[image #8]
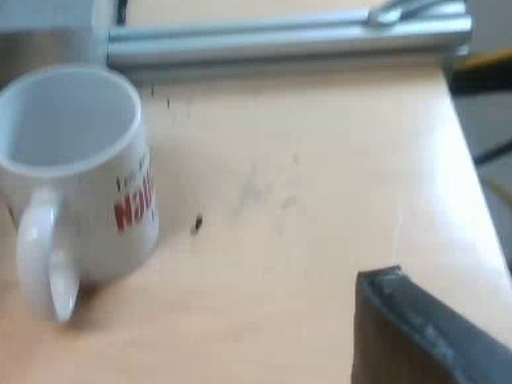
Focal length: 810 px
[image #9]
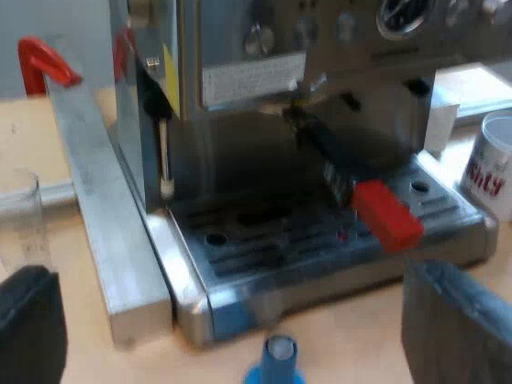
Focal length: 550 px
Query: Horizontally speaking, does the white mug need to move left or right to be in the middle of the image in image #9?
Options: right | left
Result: left
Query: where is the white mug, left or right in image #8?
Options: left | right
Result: left
